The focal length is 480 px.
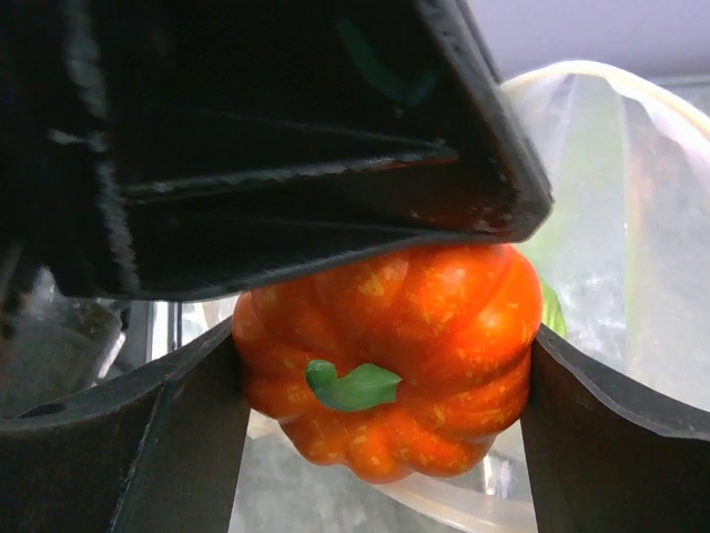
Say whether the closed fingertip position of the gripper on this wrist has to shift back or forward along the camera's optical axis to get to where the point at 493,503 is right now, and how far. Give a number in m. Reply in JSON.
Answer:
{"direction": "forward", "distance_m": 0.138}

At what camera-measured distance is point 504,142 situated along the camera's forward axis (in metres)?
0.07

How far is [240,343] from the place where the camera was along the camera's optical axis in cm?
11.7

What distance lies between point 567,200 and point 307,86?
39.5 centimetres

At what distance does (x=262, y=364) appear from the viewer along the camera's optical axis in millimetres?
115

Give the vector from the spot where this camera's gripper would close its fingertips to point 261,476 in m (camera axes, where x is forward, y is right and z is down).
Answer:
(0.155, -0.068, 0.112)

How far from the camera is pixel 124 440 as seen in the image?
7.8 cm

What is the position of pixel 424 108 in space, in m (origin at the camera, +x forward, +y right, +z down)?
(0.066, 0.010, -0.022)

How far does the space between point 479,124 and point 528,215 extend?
0.03 m

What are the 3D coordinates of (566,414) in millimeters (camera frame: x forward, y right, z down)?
(92, 42, 30)

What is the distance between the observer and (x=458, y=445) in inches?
4.39

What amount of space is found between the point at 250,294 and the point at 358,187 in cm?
4.5

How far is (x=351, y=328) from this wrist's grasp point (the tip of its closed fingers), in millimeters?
48

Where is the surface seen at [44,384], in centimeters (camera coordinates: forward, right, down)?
(20.6, -12.3, 4.7)

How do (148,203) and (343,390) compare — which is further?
(343,390)

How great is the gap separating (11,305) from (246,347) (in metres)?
0.06

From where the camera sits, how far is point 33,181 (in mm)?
51

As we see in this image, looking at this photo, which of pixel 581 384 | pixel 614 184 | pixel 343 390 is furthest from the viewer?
pixel 614 184

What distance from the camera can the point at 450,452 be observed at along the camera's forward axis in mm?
112

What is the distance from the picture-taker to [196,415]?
10.1 centimetres

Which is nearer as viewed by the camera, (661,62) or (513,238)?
(513,238)

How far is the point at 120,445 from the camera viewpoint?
0.08 meters

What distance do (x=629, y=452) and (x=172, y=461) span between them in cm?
7.8

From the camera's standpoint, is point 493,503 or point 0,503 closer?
point 0,503

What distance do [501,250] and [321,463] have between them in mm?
70

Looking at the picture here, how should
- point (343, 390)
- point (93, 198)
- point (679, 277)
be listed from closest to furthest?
point (93, 198) < point (343, 390) < point (679, 277)

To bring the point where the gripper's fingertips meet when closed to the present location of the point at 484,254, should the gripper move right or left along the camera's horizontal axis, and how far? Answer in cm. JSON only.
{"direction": "right", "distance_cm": 1.8}
